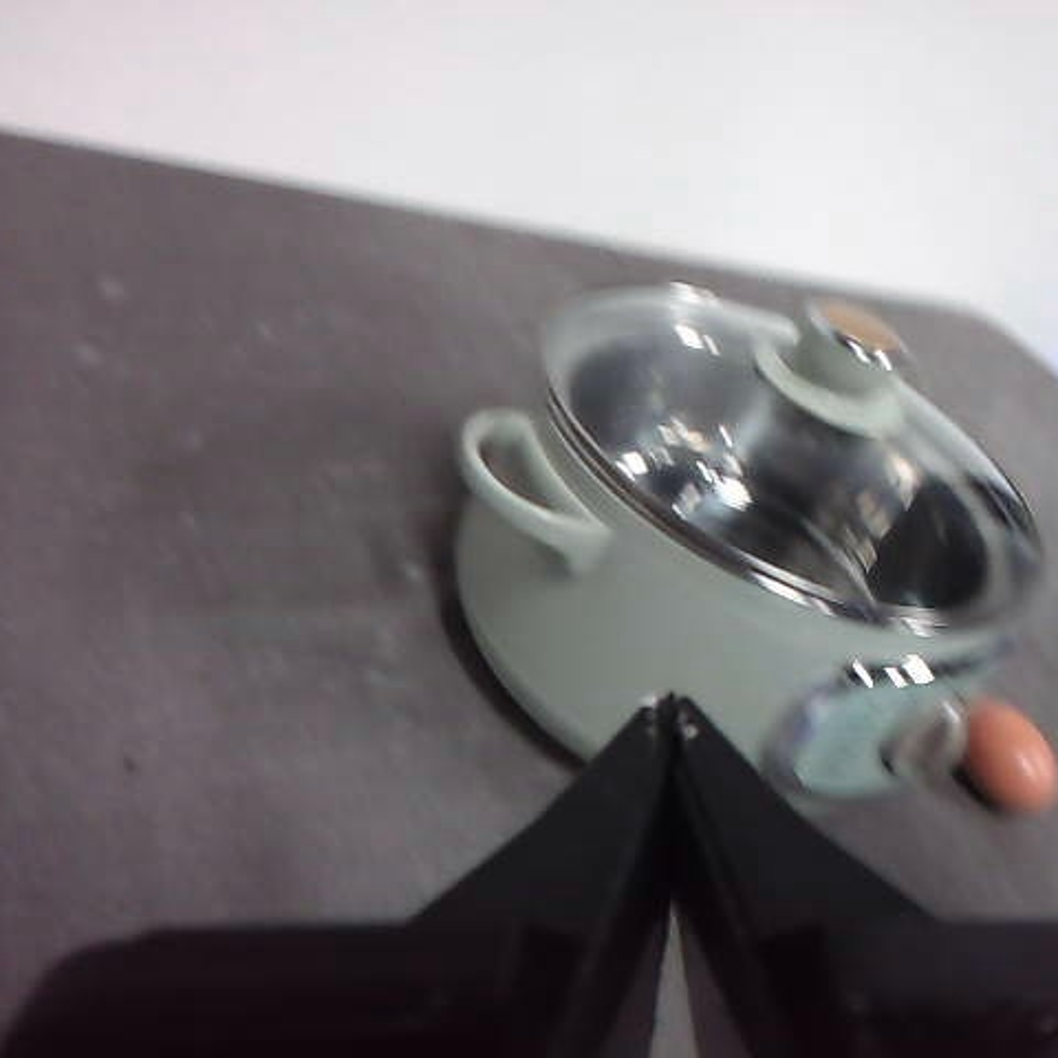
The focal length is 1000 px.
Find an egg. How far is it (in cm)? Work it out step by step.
Location: (1012, 765)
Opposite edges: (978, 789), (1037, 729)
Span in pixels = sqrt((1037 - 978)^2 + (789 - 729)^2) = 84 px
True span: about 4.3 cm
Depth = focal length * true span / span in pixels = 1000 * 4.3 / 84 = 51.2 cm
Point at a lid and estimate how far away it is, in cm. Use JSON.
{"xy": [728, 457], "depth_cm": 49.9}
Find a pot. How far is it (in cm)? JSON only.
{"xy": [768, 430], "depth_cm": 44.2}
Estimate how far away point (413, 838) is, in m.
0.373
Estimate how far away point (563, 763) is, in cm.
42.6
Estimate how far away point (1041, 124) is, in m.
1.102
